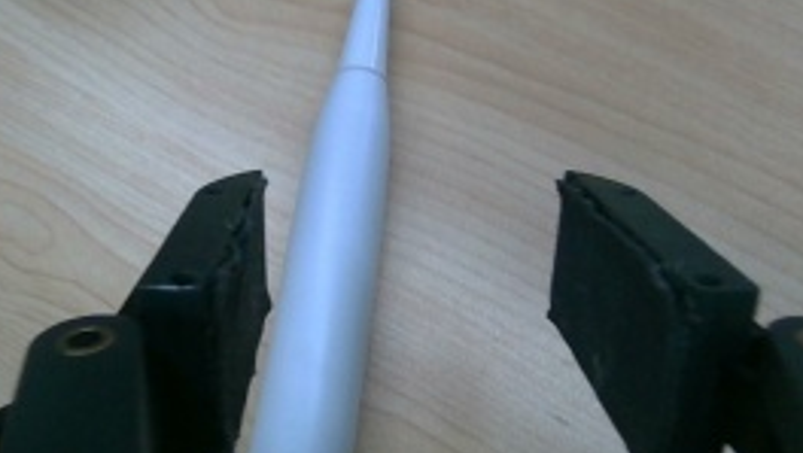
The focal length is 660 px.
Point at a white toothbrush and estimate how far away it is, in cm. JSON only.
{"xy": [308, 411], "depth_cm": 15.5}
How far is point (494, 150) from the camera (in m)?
0.202
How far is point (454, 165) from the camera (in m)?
0.201
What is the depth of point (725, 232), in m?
0.188
